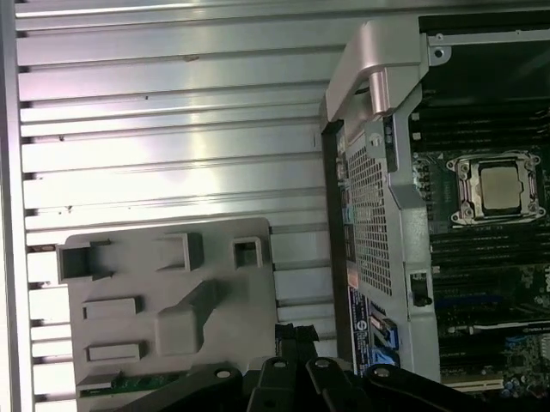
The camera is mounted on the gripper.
Prompt: The spot at [171, 257] is how far from the camera?
Response: around 359 millimetres

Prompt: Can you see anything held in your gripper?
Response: No, I can't see anything held in my gripper.

Prompt: Measure the straight-line distance from the spot at [171, 257] to the spot at [59, 196].
Response: around 141 millimetres

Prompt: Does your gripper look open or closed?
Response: My gripper looks closed, with its dark fingertips close together.

Prompt: Compute the depth of the spot at [148, 86] in camera coordinates.
Response: around 373 millimetres

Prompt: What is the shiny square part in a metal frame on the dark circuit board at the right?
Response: It looks like a computer processor seated in its socket.

